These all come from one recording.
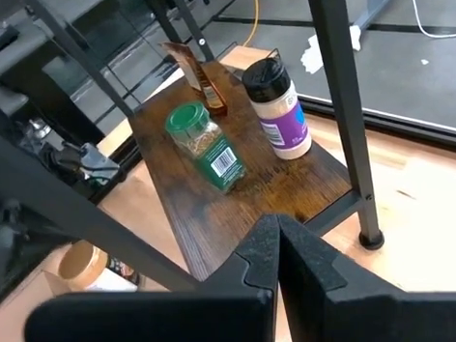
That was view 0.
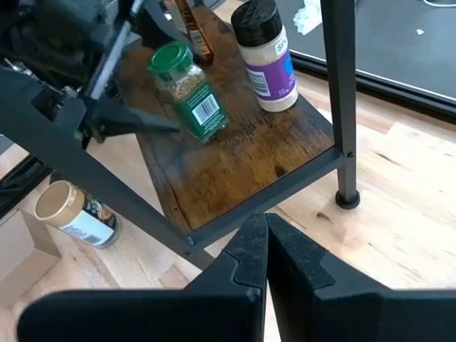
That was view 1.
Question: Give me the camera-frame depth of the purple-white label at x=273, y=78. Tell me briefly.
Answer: About 317 mm from the camera.

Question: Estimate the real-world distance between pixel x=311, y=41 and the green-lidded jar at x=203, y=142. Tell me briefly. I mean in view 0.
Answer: It comes to 2139 mm.

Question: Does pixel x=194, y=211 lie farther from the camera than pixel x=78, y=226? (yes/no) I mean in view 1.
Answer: no

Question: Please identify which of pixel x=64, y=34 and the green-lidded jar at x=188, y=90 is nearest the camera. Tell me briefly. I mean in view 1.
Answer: I'd say pixel x=64, y=34.

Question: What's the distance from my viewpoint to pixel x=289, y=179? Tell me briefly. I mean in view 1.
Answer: Pixel x=289, y=179 sits about 304 mm away.

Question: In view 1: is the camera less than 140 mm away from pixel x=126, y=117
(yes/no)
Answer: no

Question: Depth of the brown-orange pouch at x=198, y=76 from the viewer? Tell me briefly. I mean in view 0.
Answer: Around 440 mm.

